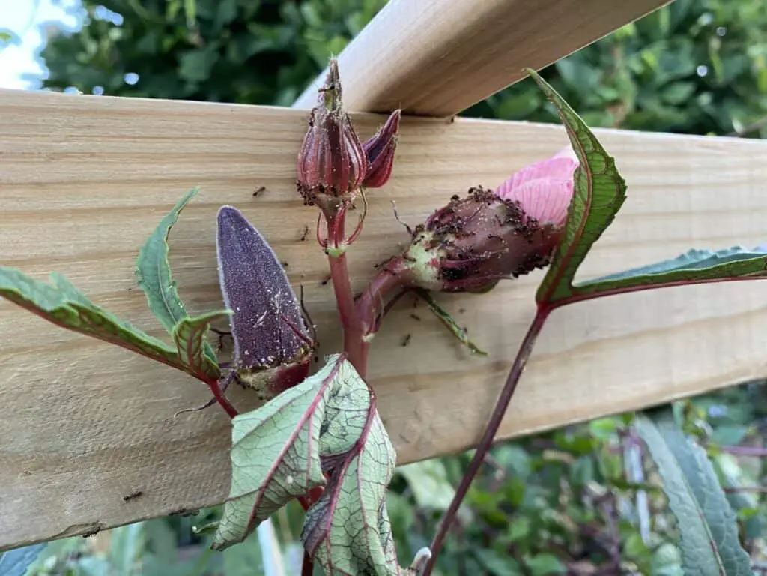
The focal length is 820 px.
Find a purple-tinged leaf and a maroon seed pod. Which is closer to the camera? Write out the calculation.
Purple-tinged leaf: at (277, 453), depth ≈ 16.2 cm
Maroon seed pod: at (261, 309), depth ≈ 18.8 cm
Comparison: 16.2 < 18.8
Closer: purple-tinged leaf
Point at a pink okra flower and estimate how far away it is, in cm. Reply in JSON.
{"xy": [493, 230], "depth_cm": 20.6}
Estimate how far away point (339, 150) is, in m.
0.176
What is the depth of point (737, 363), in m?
0.279
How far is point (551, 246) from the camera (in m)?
0.216
